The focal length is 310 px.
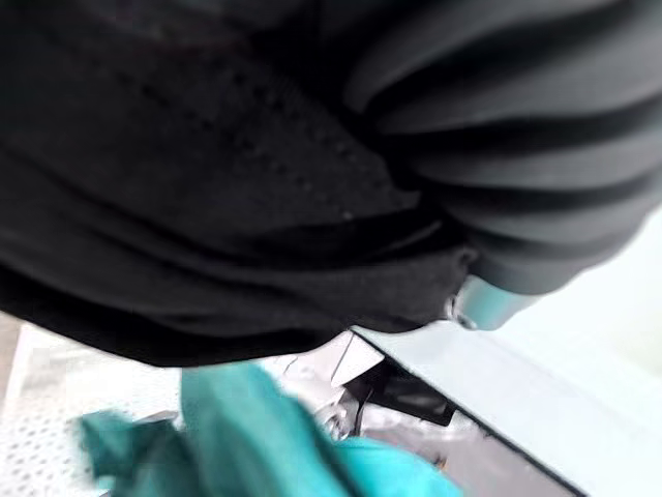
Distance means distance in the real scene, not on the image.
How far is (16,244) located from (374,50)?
0.099 metres

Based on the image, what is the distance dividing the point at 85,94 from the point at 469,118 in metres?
0.081

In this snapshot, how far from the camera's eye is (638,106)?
0.061 meters

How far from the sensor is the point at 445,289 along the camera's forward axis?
0.104 m

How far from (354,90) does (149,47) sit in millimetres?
42

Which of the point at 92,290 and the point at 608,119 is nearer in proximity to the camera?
the point at 608,119

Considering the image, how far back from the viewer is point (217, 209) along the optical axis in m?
0.081

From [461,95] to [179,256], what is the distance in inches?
3.09

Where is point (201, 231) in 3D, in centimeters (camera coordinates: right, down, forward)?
(-3.7, -0.7, 8.5)

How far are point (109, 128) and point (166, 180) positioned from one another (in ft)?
0.049

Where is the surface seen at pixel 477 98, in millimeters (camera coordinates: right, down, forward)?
(27, -32, 63)

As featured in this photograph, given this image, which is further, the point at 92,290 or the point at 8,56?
the point at 92,290

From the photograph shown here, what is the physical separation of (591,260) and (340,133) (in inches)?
3.14

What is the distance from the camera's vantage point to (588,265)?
0.307 feet

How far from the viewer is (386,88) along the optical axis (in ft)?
0.228

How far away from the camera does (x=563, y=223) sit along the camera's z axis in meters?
0.079

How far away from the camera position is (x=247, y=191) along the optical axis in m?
0.079

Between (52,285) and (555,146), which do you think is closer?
(555,146)

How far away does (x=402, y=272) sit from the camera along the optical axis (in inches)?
3.56

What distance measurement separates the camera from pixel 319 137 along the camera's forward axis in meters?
0.075

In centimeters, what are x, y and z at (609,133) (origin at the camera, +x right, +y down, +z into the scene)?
(5.5, -2.5, 6.3)
